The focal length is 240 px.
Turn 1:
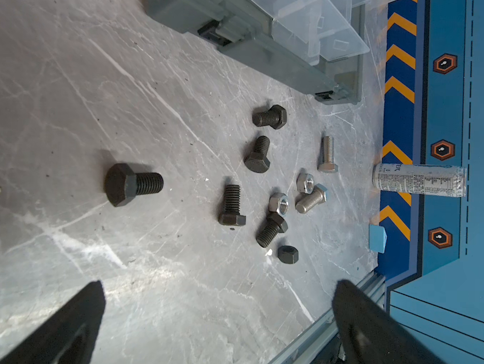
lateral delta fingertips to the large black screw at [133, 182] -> My estimate is 2.0 inches left.
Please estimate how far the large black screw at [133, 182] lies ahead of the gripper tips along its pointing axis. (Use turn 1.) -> Approximately 2.3 inches.
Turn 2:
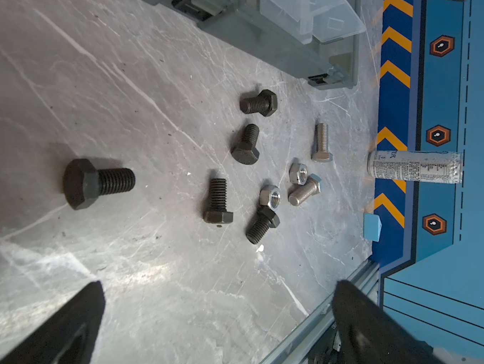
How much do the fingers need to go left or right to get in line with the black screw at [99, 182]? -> Around 2.4 inches left.
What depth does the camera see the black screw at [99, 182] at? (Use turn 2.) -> The depth is 4.9 inches.
